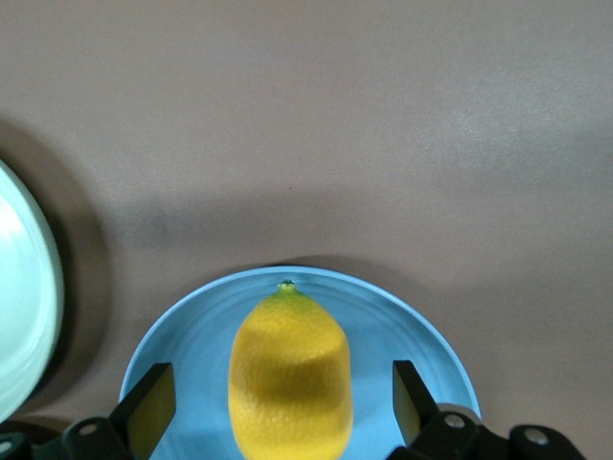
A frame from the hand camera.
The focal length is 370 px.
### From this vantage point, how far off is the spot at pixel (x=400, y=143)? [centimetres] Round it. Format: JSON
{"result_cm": 19}

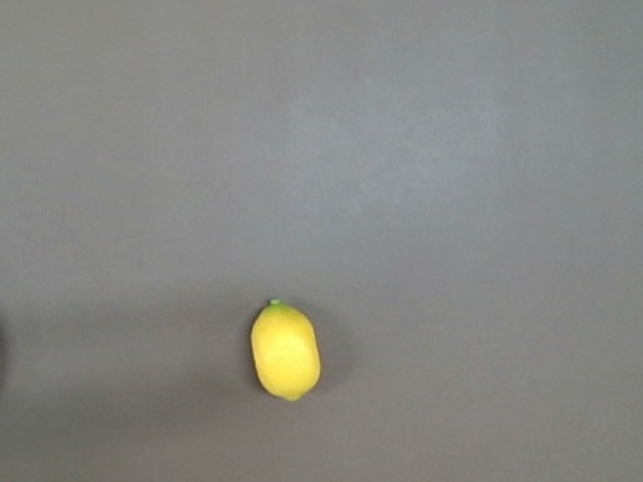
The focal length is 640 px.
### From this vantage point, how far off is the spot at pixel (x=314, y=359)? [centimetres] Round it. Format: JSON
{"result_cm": 56}

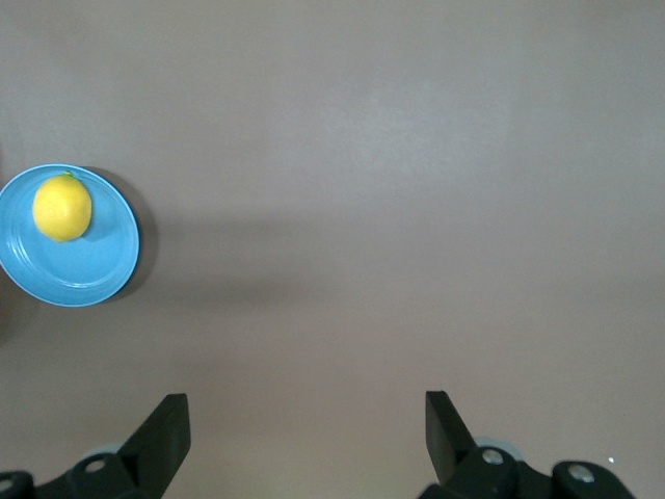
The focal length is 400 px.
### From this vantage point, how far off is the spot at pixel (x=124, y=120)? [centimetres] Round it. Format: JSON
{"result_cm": 54}

